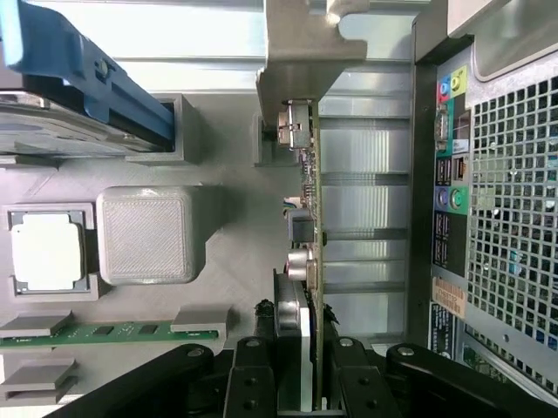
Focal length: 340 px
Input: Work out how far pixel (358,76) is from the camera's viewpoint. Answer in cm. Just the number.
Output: 24
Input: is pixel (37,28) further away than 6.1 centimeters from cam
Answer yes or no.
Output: yes
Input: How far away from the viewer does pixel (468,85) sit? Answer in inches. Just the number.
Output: 8
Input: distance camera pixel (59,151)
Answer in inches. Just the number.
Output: 8
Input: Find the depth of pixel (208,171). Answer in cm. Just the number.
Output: 23
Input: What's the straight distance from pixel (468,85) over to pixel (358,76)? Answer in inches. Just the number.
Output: 3
